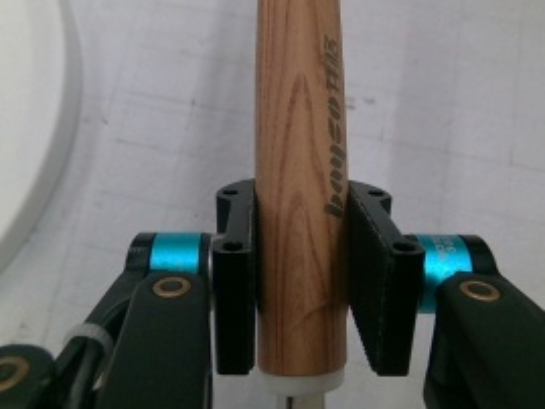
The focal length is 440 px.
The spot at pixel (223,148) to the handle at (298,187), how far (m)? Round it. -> 0.08m
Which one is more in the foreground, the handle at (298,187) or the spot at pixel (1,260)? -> The handle at (298,187)
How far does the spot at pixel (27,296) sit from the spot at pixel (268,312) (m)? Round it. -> 0.11m
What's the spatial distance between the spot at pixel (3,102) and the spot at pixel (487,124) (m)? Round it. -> 0.17m
